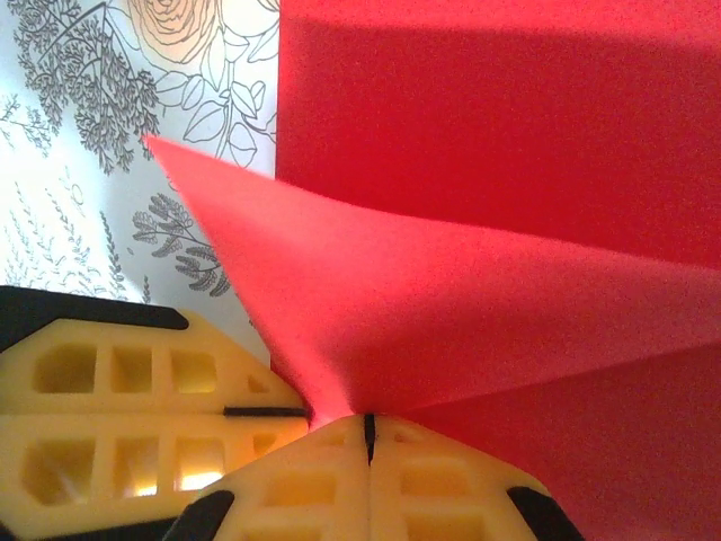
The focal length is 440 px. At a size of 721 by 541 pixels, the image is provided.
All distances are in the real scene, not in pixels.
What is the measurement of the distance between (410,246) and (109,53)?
10.3 centimetres

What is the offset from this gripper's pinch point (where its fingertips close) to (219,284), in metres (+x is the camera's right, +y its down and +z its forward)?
(-0.040, -0.032, 0.026)

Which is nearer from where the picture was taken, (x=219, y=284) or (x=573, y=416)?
(x=573, y=416)

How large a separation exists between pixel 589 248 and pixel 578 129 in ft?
0.054

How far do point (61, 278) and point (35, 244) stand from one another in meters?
0.023

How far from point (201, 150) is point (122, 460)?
70 millimetres

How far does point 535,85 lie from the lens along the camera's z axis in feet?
0.200

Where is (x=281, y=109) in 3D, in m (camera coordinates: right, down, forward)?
(-0.017, -0.033, 0.089)

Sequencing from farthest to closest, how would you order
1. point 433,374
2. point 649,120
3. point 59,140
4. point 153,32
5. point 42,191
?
point 42,191, point 59,140, point 153,32, point 433,374, point 649,120

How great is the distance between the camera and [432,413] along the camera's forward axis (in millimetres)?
87

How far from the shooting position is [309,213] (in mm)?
91

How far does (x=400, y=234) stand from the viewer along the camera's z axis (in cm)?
7.9

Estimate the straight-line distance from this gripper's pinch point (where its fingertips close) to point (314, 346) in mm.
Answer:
23

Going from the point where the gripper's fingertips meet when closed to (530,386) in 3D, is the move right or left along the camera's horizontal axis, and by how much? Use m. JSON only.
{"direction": "right", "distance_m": 0.027}

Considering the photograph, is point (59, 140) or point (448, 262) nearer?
point (448, 262)

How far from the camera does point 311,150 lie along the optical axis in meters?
0.087

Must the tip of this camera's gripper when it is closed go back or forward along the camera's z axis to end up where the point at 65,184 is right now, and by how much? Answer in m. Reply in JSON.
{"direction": "forward", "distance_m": 0.064}

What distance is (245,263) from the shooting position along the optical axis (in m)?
0.108

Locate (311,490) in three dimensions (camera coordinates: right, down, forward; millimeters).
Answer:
(-9, 36, 71)

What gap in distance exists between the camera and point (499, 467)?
0.069 metres

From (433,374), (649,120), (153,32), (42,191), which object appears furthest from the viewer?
(42,191)

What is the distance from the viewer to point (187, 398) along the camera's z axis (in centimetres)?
9.1

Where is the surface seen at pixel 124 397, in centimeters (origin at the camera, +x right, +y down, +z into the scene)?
(-4.6, 2.5, 8.4)

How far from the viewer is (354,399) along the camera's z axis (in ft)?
0.316

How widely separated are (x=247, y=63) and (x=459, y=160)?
0.051 m

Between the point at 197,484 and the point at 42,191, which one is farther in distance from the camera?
the point at 42,191

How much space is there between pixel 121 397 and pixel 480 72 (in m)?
0.086
